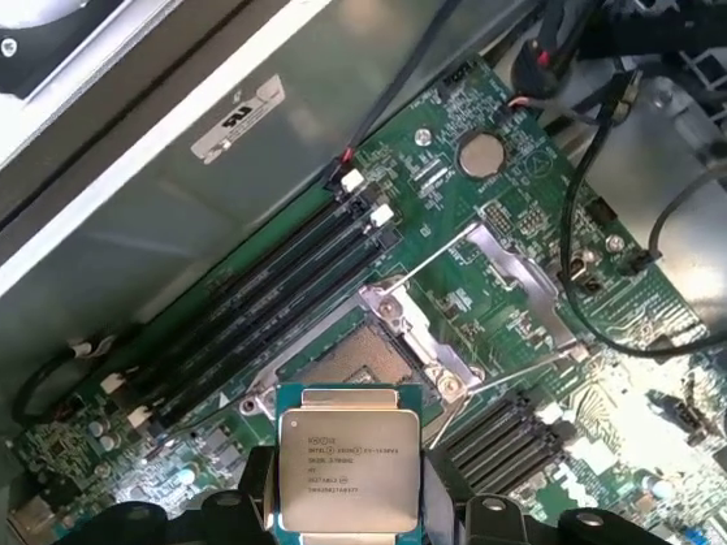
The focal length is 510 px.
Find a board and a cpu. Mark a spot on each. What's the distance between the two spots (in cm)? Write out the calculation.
Board: pixel (441, 181), depth ≈ 24.4 cm
Cpu: pixel (346, 474), depth ≈ 13.9 cm
Offset across the image ≈ 12.0 cm
Depth offset = 24.4 - 13.9 = 10.5 cm
Distance = √(offset across the image² + depth offset²) = √(12.0² + 10.5²) = 15.9 cm
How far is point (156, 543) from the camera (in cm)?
9.5
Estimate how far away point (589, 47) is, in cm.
24.4
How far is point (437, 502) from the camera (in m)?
0.12
